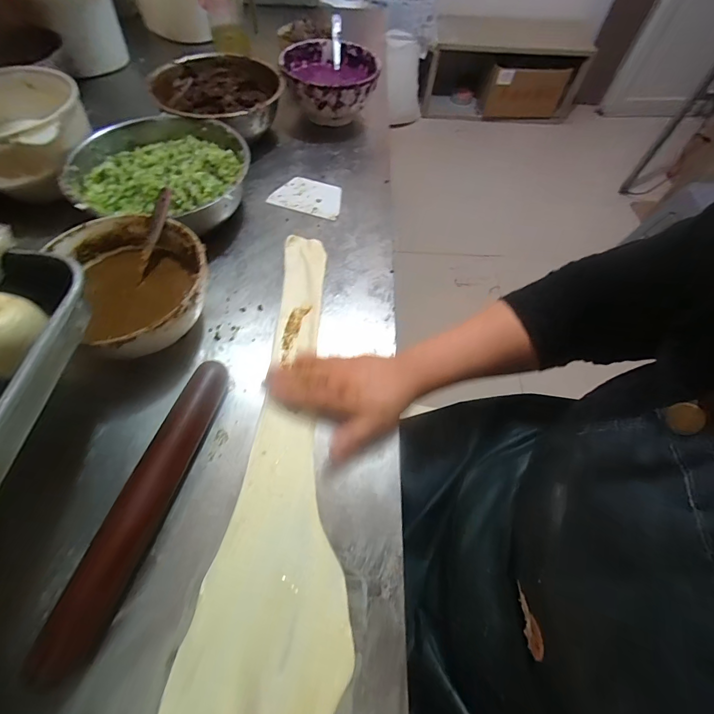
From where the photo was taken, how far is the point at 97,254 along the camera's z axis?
1.360 ft

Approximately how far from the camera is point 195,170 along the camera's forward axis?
51.2 cm

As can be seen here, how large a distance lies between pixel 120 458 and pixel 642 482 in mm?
420

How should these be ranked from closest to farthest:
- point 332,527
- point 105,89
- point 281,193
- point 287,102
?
point 332,527 → point 281,193 → point 287,102 → point 105,89

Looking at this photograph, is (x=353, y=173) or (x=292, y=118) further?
(x=292, y=118)

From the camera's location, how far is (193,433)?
368mm

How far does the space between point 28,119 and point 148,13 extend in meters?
0.552

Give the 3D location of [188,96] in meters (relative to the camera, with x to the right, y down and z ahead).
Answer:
(-0.298, -0.458, 0.619)

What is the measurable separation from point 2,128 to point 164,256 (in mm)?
387

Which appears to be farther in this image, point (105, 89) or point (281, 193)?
point (105, 89)

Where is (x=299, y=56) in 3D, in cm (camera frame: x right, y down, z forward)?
(-11.1, -56.7, 67.1)

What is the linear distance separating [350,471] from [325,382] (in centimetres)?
9.4

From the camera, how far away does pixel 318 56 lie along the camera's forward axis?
2.246 ft

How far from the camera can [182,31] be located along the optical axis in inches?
34.17

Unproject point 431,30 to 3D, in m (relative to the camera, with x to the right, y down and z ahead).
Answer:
(0.407, -1.806, 1.988)

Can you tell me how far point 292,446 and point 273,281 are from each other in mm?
232

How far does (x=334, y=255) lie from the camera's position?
510 millimetres

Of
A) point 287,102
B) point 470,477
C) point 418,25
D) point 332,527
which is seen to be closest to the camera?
point 332,527

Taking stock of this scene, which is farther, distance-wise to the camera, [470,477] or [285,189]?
[285,189]

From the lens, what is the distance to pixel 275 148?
0.642 metres

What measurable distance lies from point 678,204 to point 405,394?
1.640m

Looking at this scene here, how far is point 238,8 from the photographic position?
71.9cm

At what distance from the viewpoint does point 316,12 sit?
1030 mm
